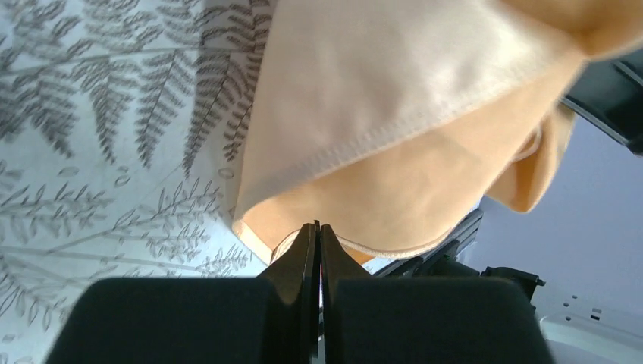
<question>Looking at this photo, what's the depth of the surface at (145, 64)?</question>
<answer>11.4cm.</answer>
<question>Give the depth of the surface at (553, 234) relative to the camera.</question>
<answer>70.3cm.</answer>
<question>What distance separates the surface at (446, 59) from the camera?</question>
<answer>11.9cm.</answer>
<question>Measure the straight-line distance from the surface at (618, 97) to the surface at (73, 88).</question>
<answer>23.0cm.</answer>
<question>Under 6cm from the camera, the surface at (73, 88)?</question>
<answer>No.</answer>
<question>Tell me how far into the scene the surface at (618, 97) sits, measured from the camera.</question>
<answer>15.8cm.</answer>
